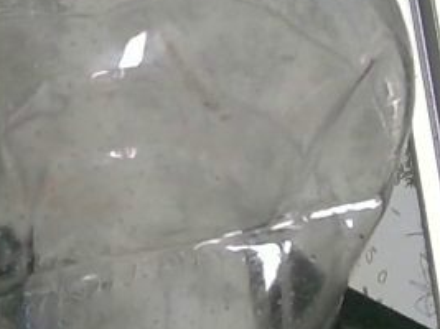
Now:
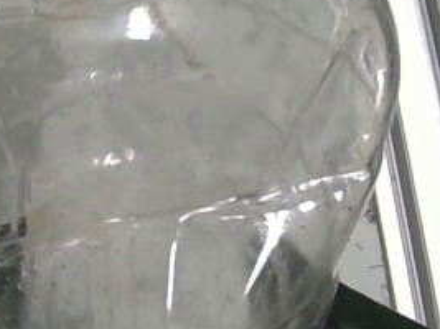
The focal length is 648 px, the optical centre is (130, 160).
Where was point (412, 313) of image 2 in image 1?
out of view
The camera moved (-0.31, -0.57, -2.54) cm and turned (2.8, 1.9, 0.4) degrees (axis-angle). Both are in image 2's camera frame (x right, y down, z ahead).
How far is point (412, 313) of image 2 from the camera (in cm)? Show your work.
In image 1: out of view, so can't triangulate
Depth ≈ 30.1 cm
